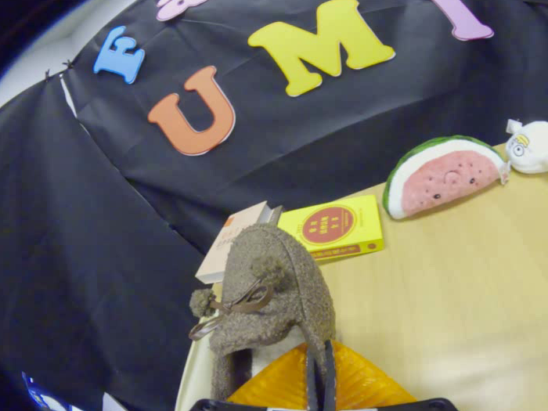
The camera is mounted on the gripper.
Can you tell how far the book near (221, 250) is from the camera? Around 70.6 cm.
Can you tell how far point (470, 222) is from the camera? Around 40.2 cm.
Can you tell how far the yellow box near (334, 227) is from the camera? Around 57.3 cm.
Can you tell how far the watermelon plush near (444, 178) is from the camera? Around 44.5 cm.
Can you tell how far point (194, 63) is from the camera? Around 71.6 cm.
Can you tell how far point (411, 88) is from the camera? Around 60.0 cm.
